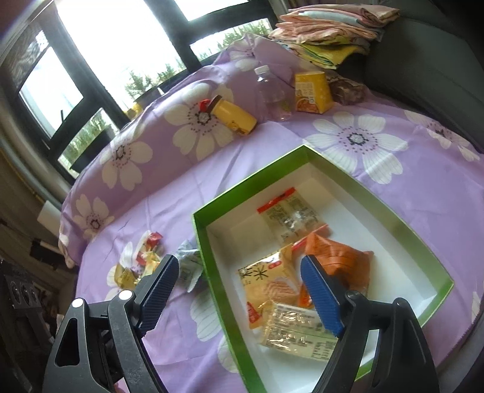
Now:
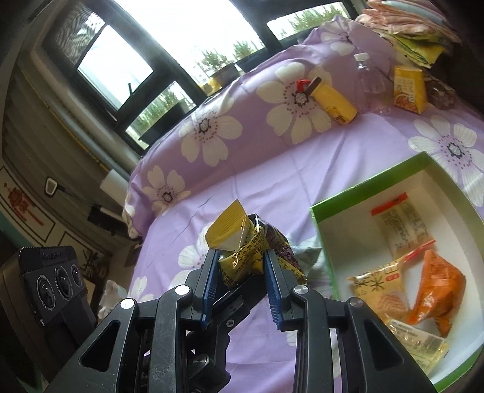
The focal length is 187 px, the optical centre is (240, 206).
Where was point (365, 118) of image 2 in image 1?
[264, 127]
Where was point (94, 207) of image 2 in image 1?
[34, 242]
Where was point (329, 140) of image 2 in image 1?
[227, 153]
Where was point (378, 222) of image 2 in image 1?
[265, 218]
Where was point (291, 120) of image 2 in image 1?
[195, 139]
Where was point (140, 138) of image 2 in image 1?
[71, 167]
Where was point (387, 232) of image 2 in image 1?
[273, 226]
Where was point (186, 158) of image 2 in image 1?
[107, 185]
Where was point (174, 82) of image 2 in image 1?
[101, 109]
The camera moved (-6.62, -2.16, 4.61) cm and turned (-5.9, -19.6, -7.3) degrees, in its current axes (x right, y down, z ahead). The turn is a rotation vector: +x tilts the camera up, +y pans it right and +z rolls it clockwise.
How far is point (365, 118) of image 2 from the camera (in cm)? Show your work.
Match in image 1: (264, 127)
Lens distortion: too large to triangulate
Estimated depth ≈ 34.2 cm
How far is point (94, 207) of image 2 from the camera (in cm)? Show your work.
Match in image 1: (34, 242)
Lens distortion: too large to triangulate
Estimated depth ≈ 109.8 cm
